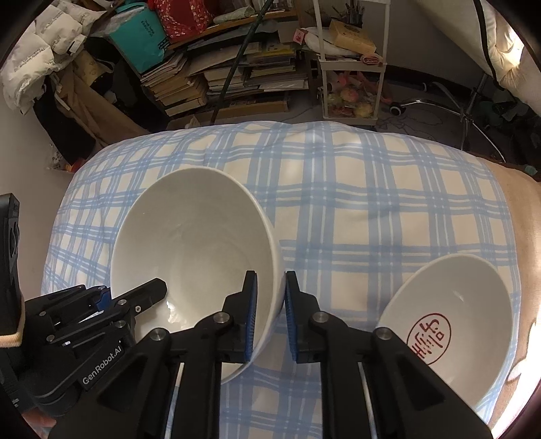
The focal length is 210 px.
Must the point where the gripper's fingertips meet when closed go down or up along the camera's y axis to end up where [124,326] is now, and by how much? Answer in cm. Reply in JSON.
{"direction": "down", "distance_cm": 2.2}

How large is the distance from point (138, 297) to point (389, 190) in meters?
0.22

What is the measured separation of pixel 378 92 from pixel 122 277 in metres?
0.74

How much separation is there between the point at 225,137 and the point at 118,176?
17.6 cm

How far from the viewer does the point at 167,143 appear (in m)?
0.25

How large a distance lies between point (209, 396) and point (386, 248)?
0.491 ft

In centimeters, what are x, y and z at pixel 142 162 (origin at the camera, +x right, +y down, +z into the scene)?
(-17.3, -8.4, 23.7)

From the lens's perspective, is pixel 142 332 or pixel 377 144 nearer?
pixel 142 332

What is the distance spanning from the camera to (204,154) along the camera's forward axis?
0.22 meters

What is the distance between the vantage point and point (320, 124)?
0.22 meters

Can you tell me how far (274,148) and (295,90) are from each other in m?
0.73

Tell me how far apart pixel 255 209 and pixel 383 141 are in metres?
0.16

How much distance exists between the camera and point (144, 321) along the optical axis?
0.434ft

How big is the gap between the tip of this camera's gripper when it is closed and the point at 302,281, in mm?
28

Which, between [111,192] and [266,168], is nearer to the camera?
[266,168]

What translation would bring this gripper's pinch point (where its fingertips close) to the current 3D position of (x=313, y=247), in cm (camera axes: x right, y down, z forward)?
(3.2, -1.9, 2.4)

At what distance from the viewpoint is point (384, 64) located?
378 mm

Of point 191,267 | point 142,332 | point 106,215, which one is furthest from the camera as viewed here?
point 106,215

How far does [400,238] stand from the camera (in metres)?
0.14

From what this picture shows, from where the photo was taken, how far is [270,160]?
191 mm

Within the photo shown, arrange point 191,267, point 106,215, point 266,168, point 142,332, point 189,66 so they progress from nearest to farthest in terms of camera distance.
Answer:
point 142,332, point 191,267, point 266,168, point 106,215, point 189,66

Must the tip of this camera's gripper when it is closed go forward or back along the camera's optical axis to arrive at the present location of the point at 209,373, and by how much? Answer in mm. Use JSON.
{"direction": "back", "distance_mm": 80}

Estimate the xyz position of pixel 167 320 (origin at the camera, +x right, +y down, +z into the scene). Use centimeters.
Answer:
(-8.6, 8.1, 14.6)

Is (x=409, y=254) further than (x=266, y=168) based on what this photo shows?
No

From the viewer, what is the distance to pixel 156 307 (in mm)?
147

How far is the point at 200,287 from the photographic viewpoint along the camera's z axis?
0.16 m

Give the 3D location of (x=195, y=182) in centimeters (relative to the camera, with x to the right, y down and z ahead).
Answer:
(-5.1, -2.8, 13.6)
